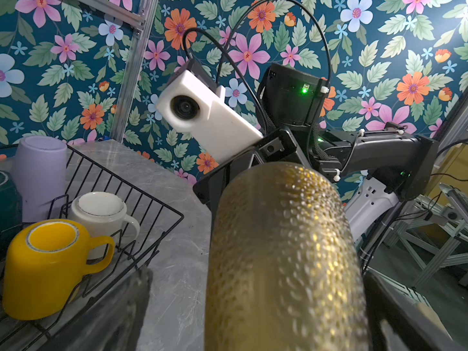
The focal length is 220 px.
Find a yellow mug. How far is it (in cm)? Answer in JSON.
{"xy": [49, 249], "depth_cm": 26.9}
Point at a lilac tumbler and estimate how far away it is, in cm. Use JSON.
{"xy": [38, 168], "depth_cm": 36.3}
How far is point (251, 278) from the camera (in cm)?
7.2
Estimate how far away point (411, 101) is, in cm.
65.7
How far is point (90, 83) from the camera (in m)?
0.67
